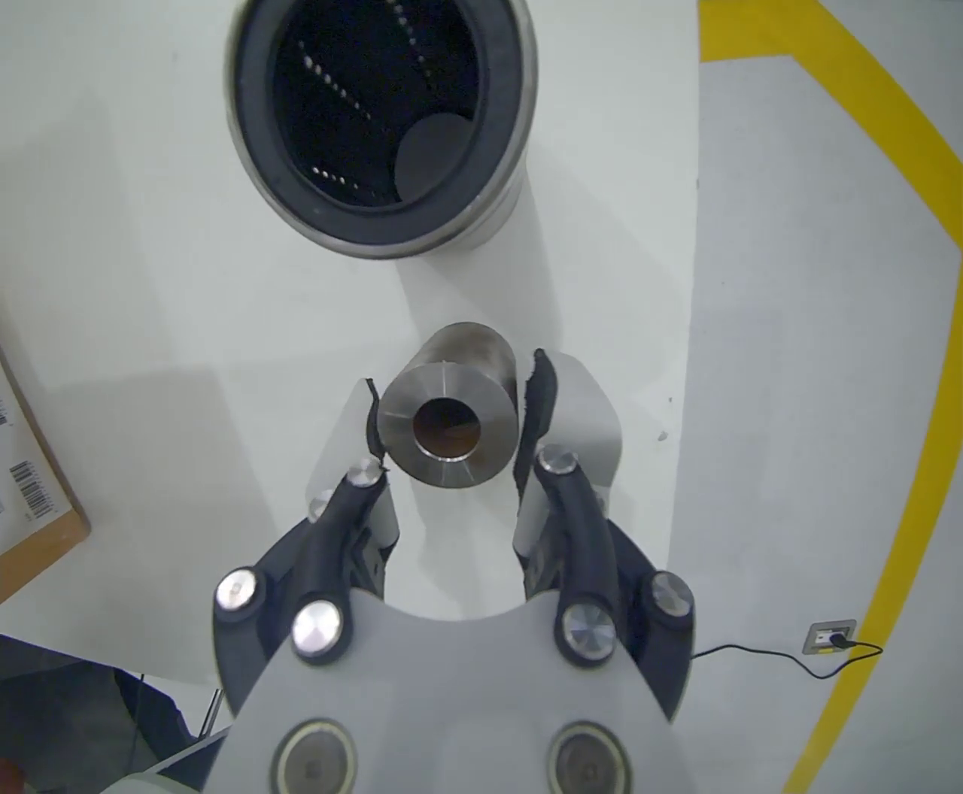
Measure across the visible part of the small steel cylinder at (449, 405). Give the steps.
Actual size ~ 3.4 cm
Edges: (379, 405), (517, 405)
Size in the image = 517 - 379 = 138 px
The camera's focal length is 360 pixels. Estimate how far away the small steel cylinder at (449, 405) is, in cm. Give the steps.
Distance = focal length * actual size / size in the image = 360 * 3.4 / 138 = 8.9 cm
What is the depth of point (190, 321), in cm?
14.8
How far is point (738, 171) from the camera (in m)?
0.582
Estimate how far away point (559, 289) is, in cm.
12.1
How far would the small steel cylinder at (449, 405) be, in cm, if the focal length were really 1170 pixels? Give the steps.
Distance = focal length * actual size / size in the image = 1170 * 3.4 / 138 = 28.8 cm
